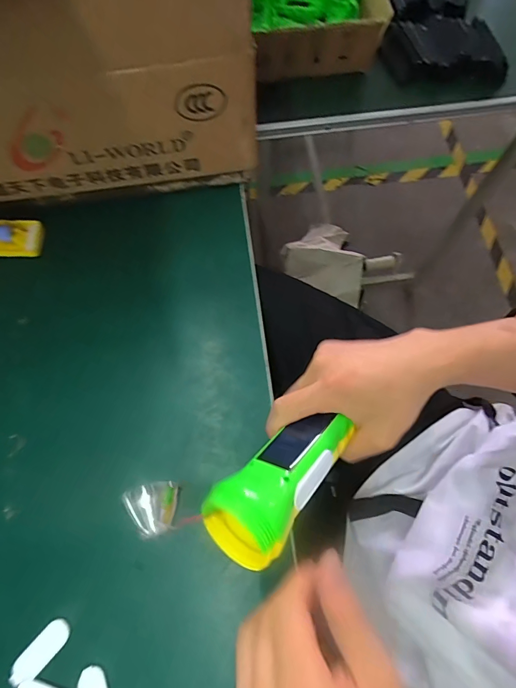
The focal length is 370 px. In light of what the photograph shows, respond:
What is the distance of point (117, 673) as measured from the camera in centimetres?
29.7

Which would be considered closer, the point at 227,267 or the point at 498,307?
the point at 227,267

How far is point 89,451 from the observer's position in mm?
358

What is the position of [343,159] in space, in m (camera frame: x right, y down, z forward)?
(0.340, -0.737, 1.489)

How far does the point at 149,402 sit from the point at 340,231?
978 mm

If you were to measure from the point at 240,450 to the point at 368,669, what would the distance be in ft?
0.64

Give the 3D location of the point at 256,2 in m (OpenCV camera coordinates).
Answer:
(-0.003, -0.477, 0.520)

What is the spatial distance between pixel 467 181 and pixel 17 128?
1573 mm

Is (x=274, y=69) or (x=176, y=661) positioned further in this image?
(x=274, y=69)

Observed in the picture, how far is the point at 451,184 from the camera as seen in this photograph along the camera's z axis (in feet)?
4.83

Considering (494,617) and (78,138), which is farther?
(78,138)

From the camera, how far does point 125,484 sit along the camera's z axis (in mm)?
351

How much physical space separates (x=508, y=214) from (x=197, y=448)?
4.970ft

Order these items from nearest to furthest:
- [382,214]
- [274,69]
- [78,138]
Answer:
[78,138] < [274,69] < [382,214]

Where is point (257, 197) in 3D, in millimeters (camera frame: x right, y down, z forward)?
(-1, -534, 1358)

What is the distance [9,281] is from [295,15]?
1.746 feet

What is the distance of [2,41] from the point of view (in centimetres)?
27.9

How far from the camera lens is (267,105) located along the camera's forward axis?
542mm

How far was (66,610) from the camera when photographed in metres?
0.31

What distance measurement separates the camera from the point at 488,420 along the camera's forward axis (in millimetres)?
442

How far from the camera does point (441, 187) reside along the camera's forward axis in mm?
1456

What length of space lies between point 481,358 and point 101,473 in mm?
352

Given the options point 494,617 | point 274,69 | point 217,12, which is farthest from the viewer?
point 274,69
